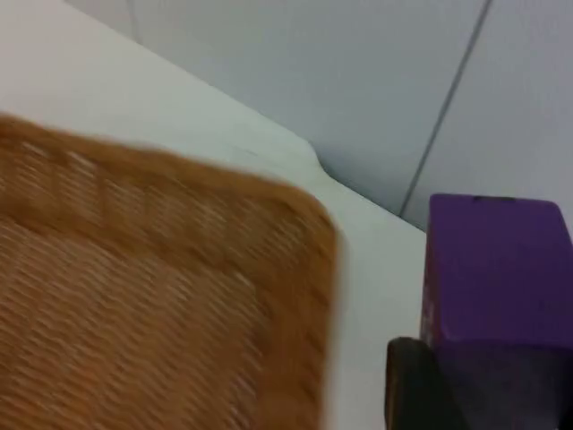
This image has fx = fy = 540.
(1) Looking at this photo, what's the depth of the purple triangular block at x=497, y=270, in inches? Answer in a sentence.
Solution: Looking through the camera, the purple triangular block at x=497, y=270 is about 4.9 inches away.
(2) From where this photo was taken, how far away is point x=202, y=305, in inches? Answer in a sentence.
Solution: From where the picture was taken, point x=202, y=305 is about 21.1 inches away.
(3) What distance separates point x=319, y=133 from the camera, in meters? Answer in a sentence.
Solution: From the viewpoint of this photo, point x=319, y=133 is 0.633 meters away.
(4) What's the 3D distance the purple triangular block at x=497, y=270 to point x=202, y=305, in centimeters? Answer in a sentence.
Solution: In the real scene, the purple triangular block at x=497, y=270 and point x=202, y=305 are separated by 43.6 centimeters, point to point.
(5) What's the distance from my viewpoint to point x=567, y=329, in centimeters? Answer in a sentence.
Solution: Point x=567, y=329 lies at roughly 11.1 centimeters from the camera.
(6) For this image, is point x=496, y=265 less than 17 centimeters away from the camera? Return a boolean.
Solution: True
